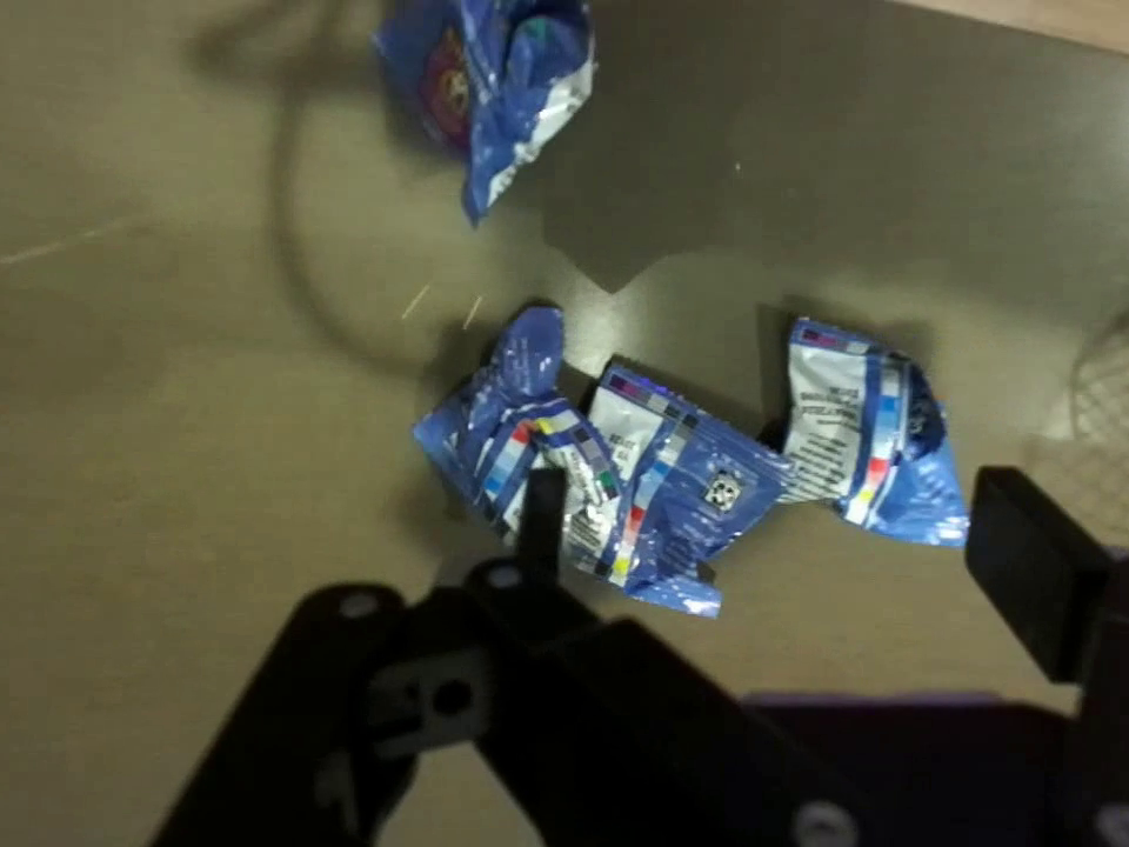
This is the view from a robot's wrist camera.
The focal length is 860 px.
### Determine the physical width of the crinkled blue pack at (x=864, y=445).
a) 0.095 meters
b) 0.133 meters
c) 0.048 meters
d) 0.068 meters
c

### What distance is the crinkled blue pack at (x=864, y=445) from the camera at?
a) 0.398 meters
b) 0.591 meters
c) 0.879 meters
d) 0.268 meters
d

